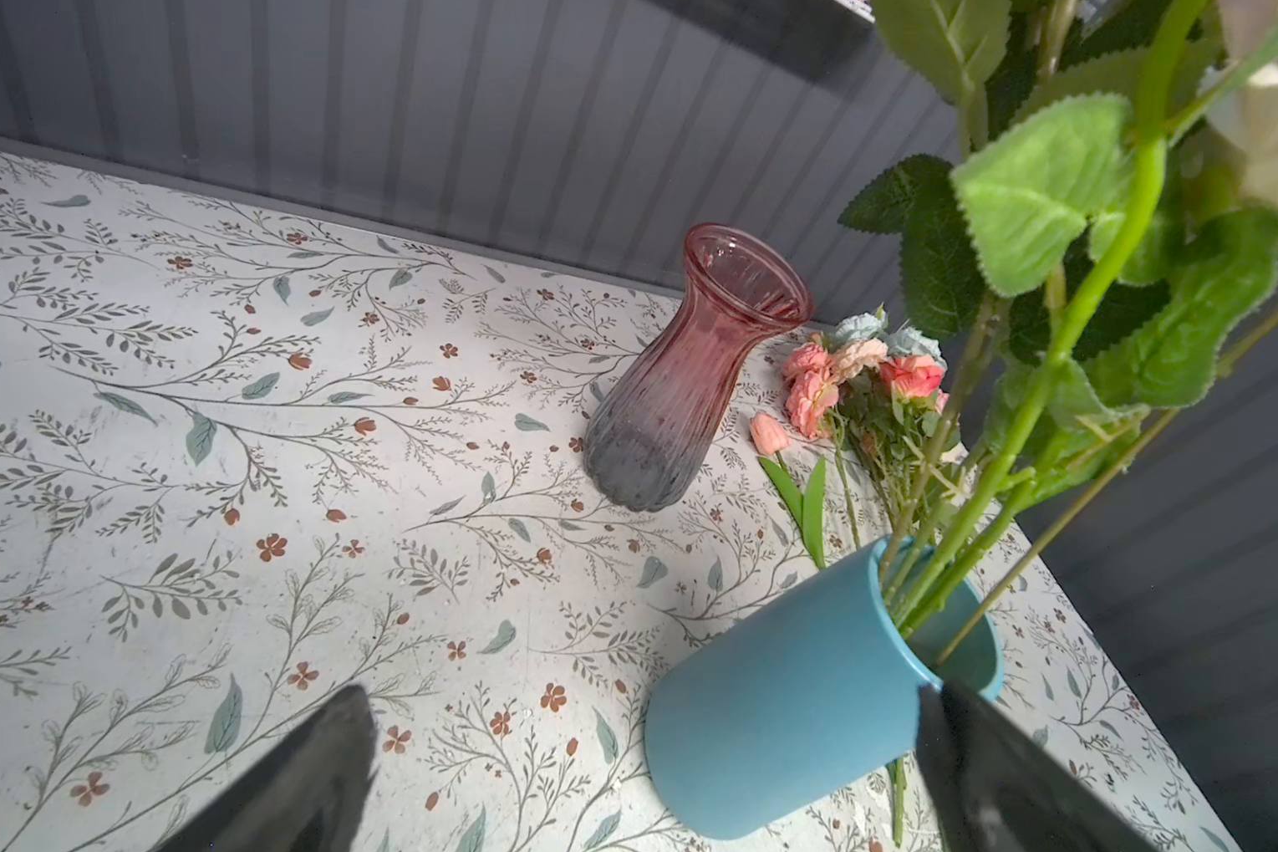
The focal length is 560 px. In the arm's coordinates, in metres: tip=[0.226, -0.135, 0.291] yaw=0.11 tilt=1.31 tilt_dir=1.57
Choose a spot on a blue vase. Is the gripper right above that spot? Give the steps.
Blue vase: pixel (794, 725)
Going straight down, the gripper lands: below the image
Error right in the image ≈ 0.137 m
Error up in the image ≈ 0.059 m
Image right, in the arm's axes = (cos(yaw), sin(yaw)) = (cos(0.11), sin(0.11)) = (0.994, 0.110)
Image up, in the arm's axes = (-sin(yaw), cos(yaw)) = (-0.110, 0.994)
Move = error right × image right + error up × image up = 0.137 × (0.994, 0.110) + 0.059 × (-0.110, 0.994) = (0.130, 0.074) m
New position = tip + move = (0.226, -0.135) + (0.130, 0.074) = (0.356, -0.061) m
Length of the move = √(0.130² + 0.074²) = 0.150 m
Lined up (within 0.02 m)? 0.150 ≥ 0.02, so no
